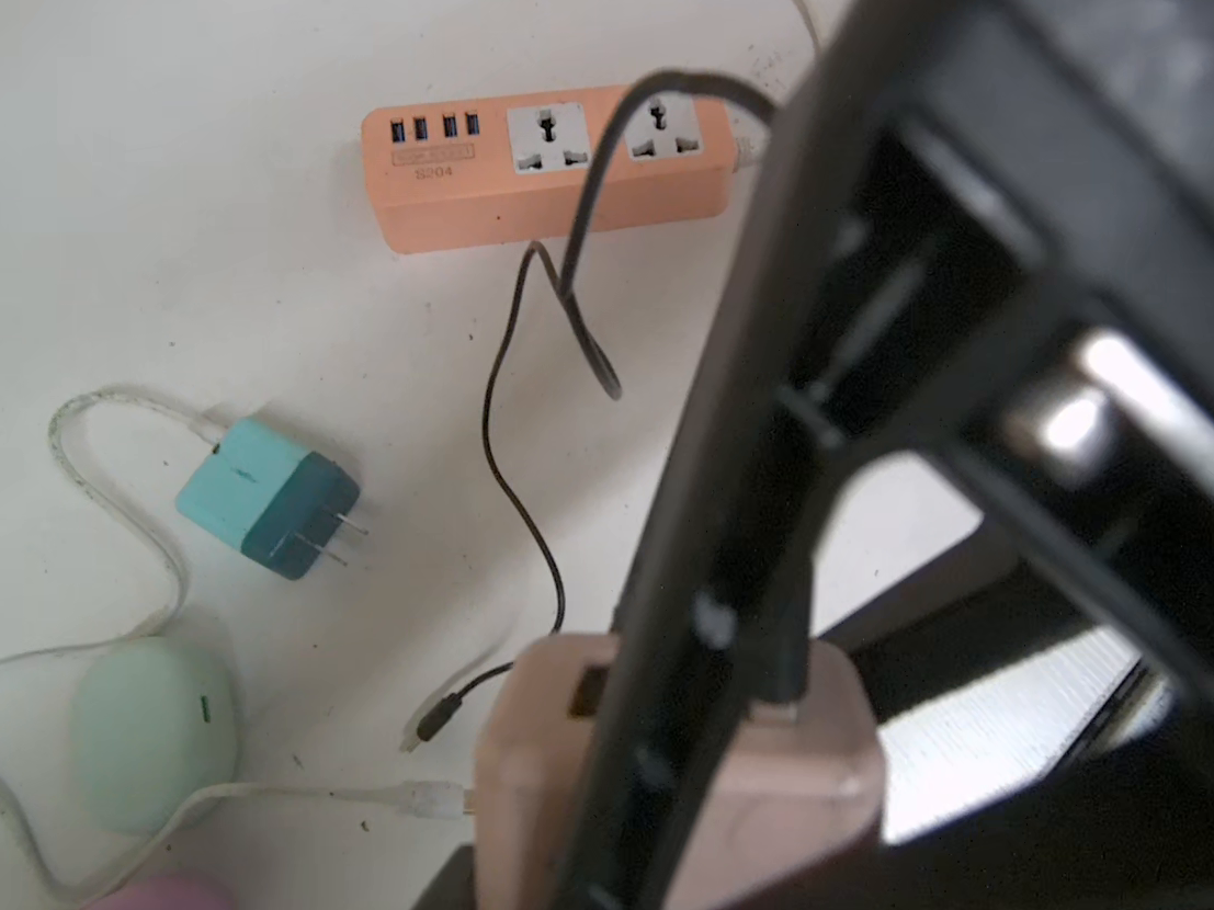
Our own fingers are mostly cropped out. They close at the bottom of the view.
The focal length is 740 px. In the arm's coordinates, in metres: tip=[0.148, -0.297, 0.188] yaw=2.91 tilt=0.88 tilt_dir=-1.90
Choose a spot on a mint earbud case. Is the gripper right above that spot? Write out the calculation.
Mint earbud case: at (156, 736)
Going straight down, the gripper lands at: (685, 881)
Gap right in the picture ≈ -0.150 m
Gap up in the picture ≈ 0.027 m
Picture right, in the arm's axes = (cos(yaw), sin(yaw)) = (cos(2.91), sin(2.91)) = (-0.973, 0.230)
Picture up, in the arm's axes = (-sin(yaw), cos(yaw)) = (-0.230, -0.973)
Move = gap right × picture right + gap up × picture up = -0.150 × (-0.973, 0.230) + 0.027 × (-0.230, -0.973) = (0.140, -0.061) m
Target = tip + move = (0.148, -0.297) + (0.140, -0.061) = (0.288, -0.358) m
Length of the move = √(0.140² + (-0.061)²) = 0.153 m
Lined up (within 0.02 m)? 0.153 ≥ 0.02, so no
